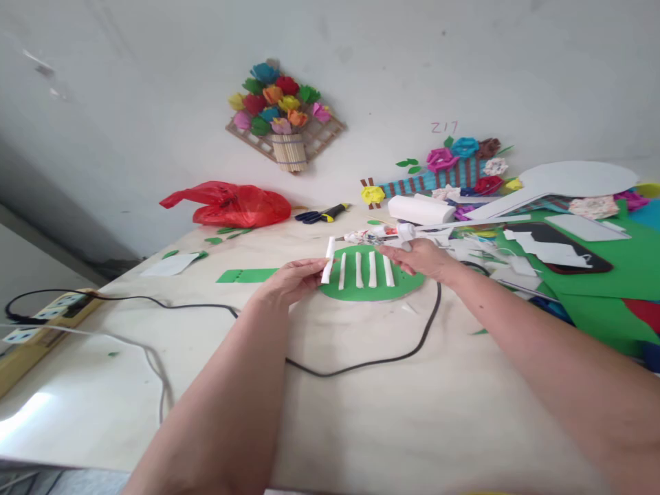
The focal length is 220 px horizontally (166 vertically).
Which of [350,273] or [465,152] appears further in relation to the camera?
[465,152]

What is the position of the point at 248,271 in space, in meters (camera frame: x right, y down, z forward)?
(-0.159, 0.064, 0.443)

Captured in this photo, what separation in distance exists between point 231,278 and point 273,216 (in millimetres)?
285

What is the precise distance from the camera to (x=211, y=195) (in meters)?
0.655

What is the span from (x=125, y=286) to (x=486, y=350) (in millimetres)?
641

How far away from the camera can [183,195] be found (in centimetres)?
64.2

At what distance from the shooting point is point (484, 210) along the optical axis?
0.441m

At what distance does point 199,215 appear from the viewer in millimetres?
663

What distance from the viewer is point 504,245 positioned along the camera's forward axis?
36.7 cm

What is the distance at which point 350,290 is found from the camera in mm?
351

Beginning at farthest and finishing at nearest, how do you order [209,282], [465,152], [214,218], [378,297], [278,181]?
1. [278,181]
2. [214,218]
3. [465,152]
4. [209,282]
5. [378,297]

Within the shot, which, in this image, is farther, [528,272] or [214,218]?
[214,218]

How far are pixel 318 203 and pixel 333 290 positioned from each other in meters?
0.471

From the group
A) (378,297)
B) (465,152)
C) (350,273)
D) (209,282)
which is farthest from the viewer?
(465,152)

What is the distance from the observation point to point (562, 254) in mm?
312

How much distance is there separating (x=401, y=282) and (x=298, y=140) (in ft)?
1.741

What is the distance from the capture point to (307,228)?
0.590 m

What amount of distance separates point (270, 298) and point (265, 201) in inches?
16.44

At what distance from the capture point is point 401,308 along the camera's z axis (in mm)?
311

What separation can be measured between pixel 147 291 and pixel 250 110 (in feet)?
1.847

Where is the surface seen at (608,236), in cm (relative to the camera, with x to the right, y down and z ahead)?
(48.2, -2.5, 32.9)

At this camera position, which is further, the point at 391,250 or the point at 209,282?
the point at 209,282

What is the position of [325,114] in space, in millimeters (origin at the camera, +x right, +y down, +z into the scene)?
(-10, -404, 489)
